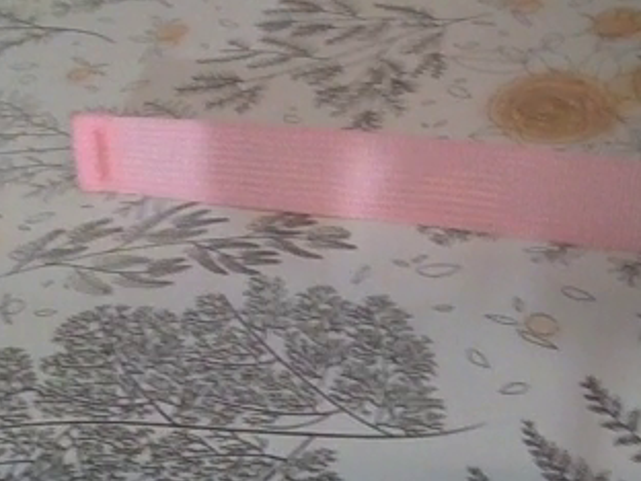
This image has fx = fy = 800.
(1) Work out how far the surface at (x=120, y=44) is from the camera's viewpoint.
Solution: 33.7 centimetres
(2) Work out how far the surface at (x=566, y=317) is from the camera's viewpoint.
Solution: 21.1 centimetres
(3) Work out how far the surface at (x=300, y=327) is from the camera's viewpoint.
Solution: 21.6 centimetres
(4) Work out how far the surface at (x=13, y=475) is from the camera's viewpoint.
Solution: 18.8 centimetres
